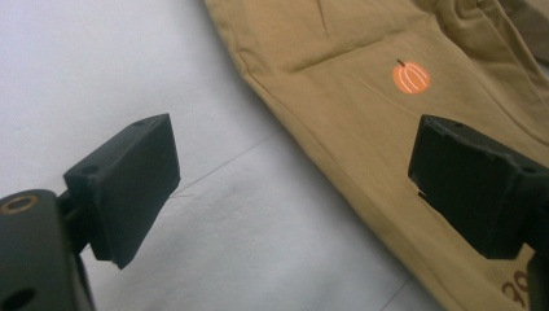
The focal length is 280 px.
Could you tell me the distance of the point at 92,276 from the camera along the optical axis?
10.8 centimetres

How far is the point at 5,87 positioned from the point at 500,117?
0.277m

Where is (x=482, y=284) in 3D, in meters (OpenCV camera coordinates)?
(0.093, 0.057, 0.124)

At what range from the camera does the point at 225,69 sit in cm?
16.4

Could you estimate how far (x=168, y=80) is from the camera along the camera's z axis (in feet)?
0.508

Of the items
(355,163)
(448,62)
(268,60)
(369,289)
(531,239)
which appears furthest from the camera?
(448,62)

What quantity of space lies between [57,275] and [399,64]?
0.649ft

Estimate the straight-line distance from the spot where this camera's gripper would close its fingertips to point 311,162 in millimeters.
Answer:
40

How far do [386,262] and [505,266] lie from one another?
58mm

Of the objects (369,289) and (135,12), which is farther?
(135,12)

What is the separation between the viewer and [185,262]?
0.116m

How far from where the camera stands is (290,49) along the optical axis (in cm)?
17.5

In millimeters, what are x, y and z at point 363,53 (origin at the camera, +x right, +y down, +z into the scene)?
(58, -67, 183)

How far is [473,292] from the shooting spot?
12.2 centimetres

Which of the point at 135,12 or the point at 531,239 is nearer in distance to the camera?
the point at 531,239

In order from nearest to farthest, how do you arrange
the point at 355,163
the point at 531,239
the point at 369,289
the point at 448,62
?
the point at 531,239 → the point at 369,289 → the point at 355,163 → the point at 448,62

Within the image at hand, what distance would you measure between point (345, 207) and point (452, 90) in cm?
11.3

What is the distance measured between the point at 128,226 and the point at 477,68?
22.7 cm

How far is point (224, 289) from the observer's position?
11.3 centimetres

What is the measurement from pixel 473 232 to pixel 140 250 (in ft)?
0.383

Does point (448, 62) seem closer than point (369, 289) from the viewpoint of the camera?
No

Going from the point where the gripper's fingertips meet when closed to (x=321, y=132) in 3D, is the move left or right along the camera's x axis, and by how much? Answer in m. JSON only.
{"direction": "right", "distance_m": 0.021}

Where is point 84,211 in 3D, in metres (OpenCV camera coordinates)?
(-0.043, 0.013, 0.063)

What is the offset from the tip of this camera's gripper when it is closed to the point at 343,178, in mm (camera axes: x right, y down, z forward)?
(30, 16, 33)

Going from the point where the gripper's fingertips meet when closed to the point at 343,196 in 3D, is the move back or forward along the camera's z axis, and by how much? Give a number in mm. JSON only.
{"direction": "forward", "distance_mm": 29}

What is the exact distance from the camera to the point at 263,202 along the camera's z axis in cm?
13.2

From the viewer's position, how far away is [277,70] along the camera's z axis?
16.6cm
